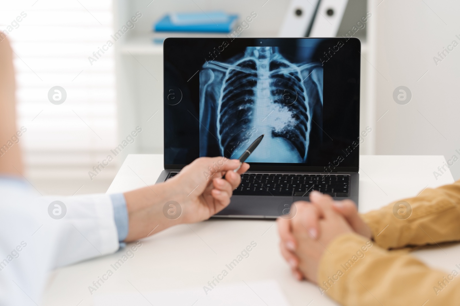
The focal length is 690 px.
The blue shirt cuff and the laptop keyboard differ in depth, and the closer of them is the blue shirt cuff.
The surface at (210, 119) and the surface at (103, 199) differ in depth, and the closer of them is the surface at (103, 199).
The surface at (371, 41) and the pen differ in depth, and the closer of them is the pen.
The laptop and the surface at (304, 208) differ in depth, and the closer of them is the surface at (304, 208).
The pen at pixel (249, 151) lies at a distance from the surface at (371, 41) of about 0.783 m.
